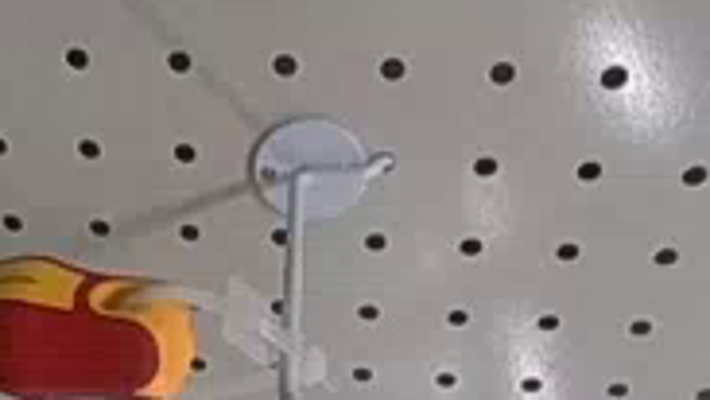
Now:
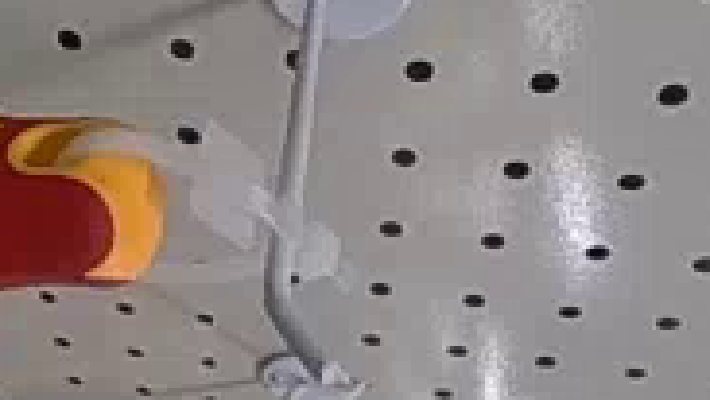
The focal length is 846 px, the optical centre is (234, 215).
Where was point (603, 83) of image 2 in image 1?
[513, 246]
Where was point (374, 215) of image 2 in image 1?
[348, 362]
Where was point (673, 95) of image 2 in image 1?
[567, 251]
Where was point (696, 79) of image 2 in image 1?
[581, 239]
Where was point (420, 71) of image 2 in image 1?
[376, 242]
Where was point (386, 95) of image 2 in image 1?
[352, 262]
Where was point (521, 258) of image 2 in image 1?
[470, 394]
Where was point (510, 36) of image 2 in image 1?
[443, 213]
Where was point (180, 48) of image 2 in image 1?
[188, 232]
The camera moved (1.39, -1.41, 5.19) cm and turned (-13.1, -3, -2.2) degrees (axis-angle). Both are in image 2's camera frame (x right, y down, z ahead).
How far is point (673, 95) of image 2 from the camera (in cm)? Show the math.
Match in image 1: (567, 251)
Lens distortion: small
Without the rotation = (567, 251) rotated by (13.1, 3, 2.2) degrees = (627, 69)
Parallax in x = 627 − 673 = -46 px
Pixels from centre = 627 − 234 = 393 px
Depth = (focal length × move right − pixels from centre × move ahead) / parallax = (846 × 1.39 − 393 × 5.19) / (-46) = (1175.94 − 2039.67) / (-46) = -863.73 / (-46) = 18.8 cm
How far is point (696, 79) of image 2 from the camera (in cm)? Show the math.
Match in image 1: (581, 239)
Lens distortion: small
Without the rotation = (581, 239) rotated by (13.1, 3, 2.2) degrees = (644, 56)
Parallax in x = 644 − 696 = -52 px
Pixels from centre = 644 − 234 = 410 px
Depth = (focal length × move right − pixels from centre × move ahead) / parallax = (846 × 1.39 − 410 × 5.19) / (-52) = (1175.94 − 2127.9) / (-52) = -951.96 / (-52) = 18.3 cm
